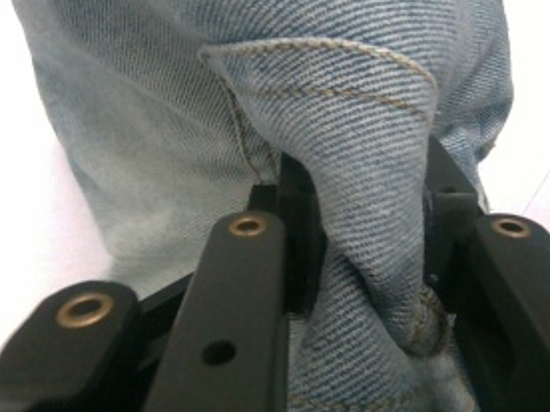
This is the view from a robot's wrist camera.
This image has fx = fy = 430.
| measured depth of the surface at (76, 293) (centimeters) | 7.0 |
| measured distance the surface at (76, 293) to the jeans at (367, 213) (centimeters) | 4.7 |
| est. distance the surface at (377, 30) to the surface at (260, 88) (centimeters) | 2.3 |
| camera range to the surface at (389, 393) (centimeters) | 7.2 |
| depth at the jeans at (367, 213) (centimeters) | 7.2 |
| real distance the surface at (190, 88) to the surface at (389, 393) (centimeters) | 7.6 |
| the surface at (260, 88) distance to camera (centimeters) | 7.8 |
